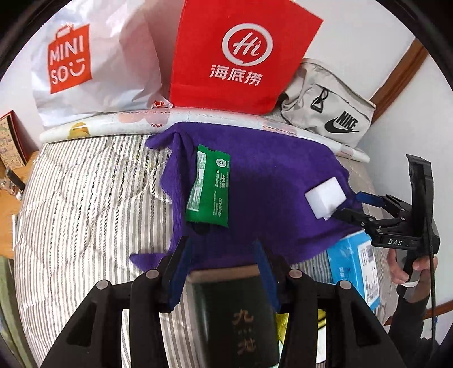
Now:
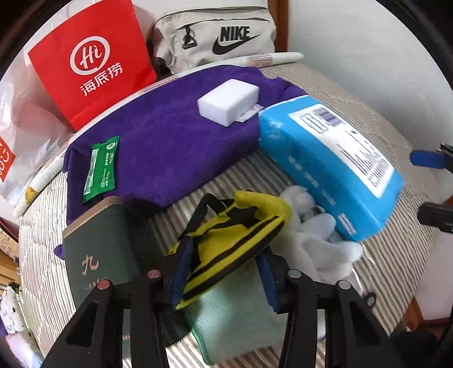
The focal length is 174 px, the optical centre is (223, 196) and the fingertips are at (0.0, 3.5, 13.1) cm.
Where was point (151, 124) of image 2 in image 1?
[263, 170]
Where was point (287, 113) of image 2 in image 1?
[357, 244]
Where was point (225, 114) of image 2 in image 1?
[324, 212]
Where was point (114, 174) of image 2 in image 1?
[228, 208]
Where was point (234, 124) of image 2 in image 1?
[321, 219]
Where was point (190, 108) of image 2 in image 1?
[295, 176]
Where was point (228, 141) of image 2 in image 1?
[319, 241]
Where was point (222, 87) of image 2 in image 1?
[330, 184]
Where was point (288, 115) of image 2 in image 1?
[357, 247]
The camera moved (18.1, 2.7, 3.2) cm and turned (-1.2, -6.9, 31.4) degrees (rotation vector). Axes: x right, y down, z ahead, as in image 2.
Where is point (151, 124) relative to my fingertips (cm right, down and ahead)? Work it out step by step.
Match in image 1: (263, 170)
Lens distortion: too large to triangulate
Depth ≈ 24.5 cm
Right of the camera ≈ -11.6 cm
Down from the camera ≈ -11.5 cm
Offset = (right, down, depth) - fingertips = (-11.6, -11.5, 24.5) - (0.0, 3.5, 13.1) = (-11.6, -15.0, 11.4) cm
Between the fingers? no
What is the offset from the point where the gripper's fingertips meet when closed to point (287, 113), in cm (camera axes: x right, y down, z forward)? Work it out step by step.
Match in image 1: (357, 244)
Lens distortion: too large to triangulate
Depth ≈ 15.0 cm
Right of the camera ≈ 6.3 cm
Down from the camera ≈ -8.3 cm
Offset = (right, down, depth) - fingertips = (6.3, -8.3, 15.0) - (0.0, 3.5, 13.1) = (6.3, -11.8, 1.9) cm
Between the fingers? no
